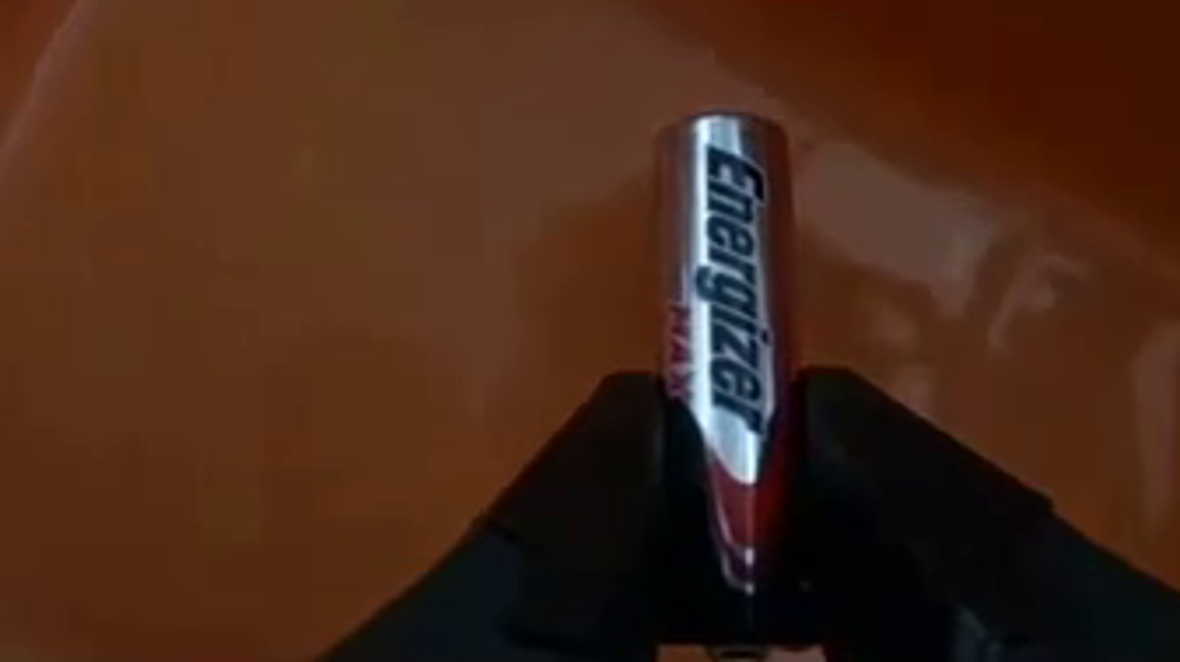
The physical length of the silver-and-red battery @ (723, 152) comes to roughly 4.4 cm.
